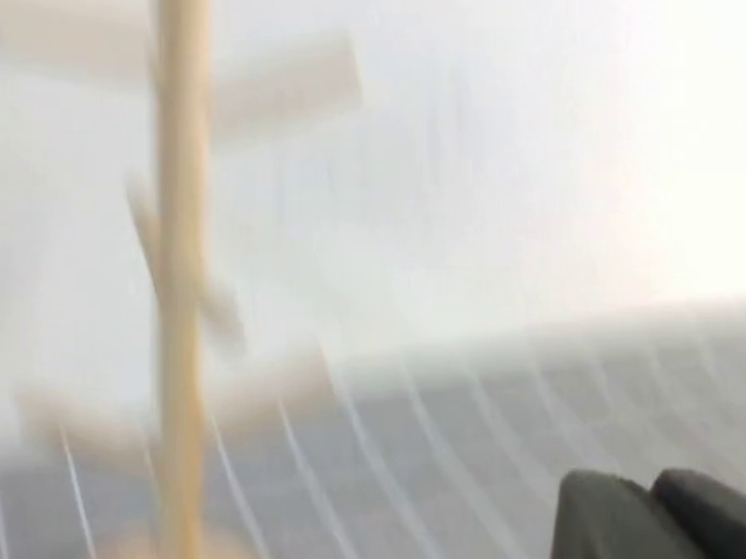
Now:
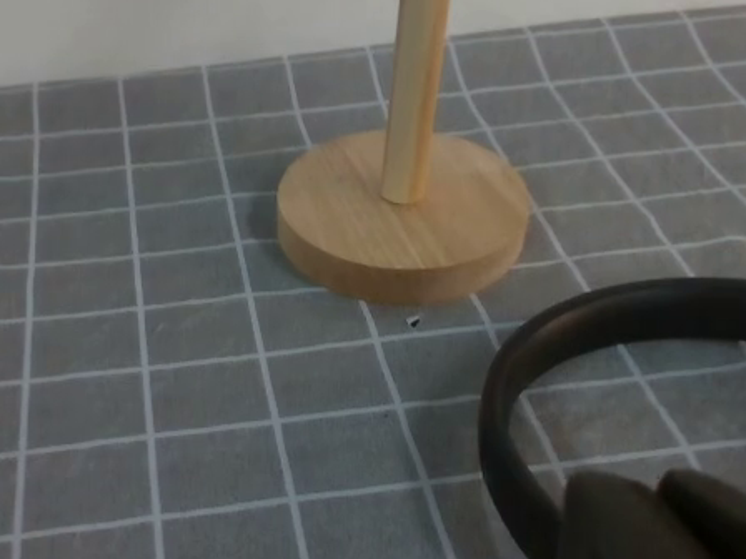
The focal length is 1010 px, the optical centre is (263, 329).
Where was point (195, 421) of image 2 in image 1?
out of view
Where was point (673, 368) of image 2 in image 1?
out of view
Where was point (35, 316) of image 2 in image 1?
out of view
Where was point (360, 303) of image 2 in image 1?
out of view
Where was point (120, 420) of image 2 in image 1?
out of view
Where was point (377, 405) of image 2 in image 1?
out of view
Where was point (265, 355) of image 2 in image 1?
out of view
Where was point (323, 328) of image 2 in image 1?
out of view
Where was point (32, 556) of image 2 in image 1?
out of view
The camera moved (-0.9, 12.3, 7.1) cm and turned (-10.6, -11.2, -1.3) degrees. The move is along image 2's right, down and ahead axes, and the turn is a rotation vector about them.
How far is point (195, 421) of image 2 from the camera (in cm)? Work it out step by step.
Match in image 1: out of view, so can't triangulate
Estimated depth ~ 42.3 cm
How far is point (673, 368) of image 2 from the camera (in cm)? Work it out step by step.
Match in image 1: out of view, so can't triangulate
Estimated depth ~ 43.2 cm
